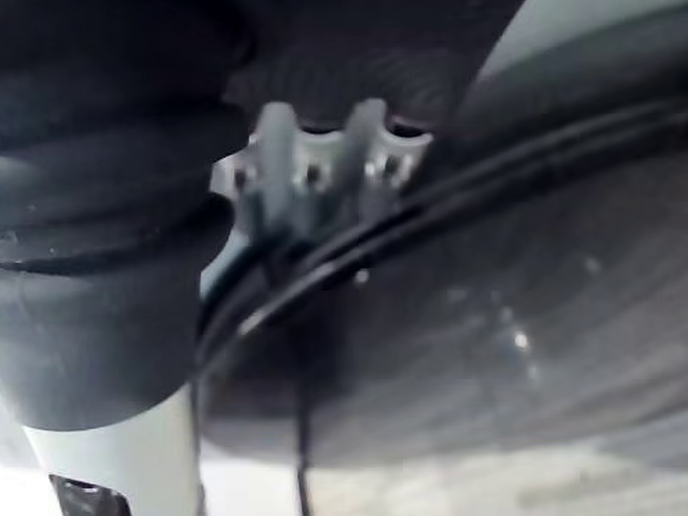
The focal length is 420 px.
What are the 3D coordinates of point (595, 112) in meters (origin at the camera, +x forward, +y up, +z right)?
(0.107, 0.034, 0.059)

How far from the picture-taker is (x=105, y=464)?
6.4 centimetres

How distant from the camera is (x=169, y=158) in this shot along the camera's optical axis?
4.6 cm

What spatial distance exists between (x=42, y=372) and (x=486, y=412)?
16.2cm

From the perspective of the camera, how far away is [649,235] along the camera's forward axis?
123 millimetres

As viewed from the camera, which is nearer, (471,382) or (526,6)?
(526,6)

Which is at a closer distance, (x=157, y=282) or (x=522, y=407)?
(x=157, y=282)

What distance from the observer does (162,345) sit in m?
0.057

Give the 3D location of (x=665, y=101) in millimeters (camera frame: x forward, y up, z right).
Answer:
(104, 35, 72)

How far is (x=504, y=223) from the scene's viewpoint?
0.123m

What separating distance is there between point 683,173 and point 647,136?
13 mm

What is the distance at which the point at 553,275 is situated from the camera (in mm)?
134

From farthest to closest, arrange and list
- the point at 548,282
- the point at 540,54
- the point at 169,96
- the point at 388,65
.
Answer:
the point at 548,282 > the point at 540,54 > the point at 388,65 > the point at 169,96

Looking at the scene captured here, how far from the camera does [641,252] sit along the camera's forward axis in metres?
0.126

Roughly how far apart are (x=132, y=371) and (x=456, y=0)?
6.4 cm

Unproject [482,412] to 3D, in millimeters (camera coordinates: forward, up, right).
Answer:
(174, -64, 56)

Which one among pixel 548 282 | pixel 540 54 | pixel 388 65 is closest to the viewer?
pixel 388 65

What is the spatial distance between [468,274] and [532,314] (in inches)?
1.06

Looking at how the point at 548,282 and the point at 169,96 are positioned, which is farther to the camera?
the point at 548,282

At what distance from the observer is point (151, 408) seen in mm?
62

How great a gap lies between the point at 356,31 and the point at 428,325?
134mm

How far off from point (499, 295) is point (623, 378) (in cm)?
5.3

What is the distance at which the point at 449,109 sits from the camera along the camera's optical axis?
8.3cm
